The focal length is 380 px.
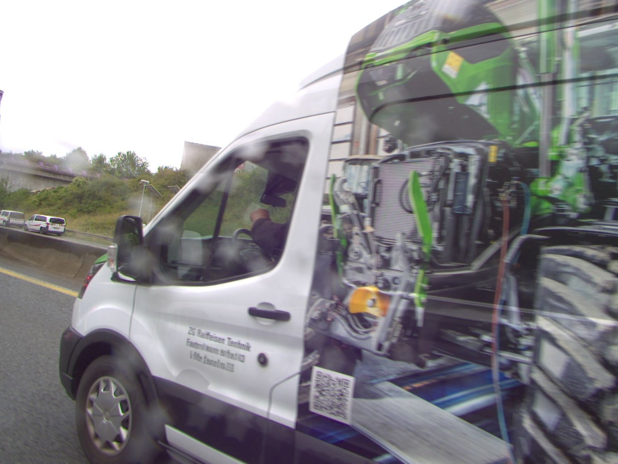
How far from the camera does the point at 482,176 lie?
125 cm

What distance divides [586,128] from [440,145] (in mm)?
443

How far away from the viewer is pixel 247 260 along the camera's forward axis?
2.21m

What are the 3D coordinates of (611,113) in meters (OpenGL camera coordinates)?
(0.87, 0.33, -1.15)

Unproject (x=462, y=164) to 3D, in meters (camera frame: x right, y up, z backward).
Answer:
(0.50, 0.21, -1.28)

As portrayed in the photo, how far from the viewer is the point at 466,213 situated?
49.3 inches

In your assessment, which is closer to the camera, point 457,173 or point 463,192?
point 463,192

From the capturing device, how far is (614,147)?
1116 mm

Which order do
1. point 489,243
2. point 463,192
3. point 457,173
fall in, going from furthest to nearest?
point 457,173
point 463,192
point 489,243

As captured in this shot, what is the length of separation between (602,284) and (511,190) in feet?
1.32

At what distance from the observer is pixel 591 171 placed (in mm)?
1094

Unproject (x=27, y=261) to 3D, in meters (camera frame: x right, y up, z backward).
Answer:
(-7.61, -0.76, -9.93)

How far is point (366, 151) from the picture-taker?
154 cm

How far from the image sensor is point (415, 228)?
1.31m

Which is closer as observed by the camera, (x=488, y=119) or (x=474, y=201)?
(x=474, y=201)

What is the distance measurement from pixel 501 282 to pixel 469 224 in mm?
278

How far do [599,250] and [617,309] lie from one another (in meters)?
0.24

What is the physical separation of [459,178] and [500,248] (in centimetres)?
33

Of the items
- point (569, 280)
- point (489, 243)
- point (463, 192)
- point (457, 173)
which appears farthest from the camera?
point (457, 173)

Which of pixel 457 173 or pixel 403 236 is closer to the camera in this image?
pixel 403 236

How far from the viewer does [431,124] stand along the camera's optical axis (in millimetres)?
1556

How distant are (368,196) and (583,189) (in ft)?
2.41

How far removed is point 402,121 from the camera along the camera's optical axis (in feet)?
4.83
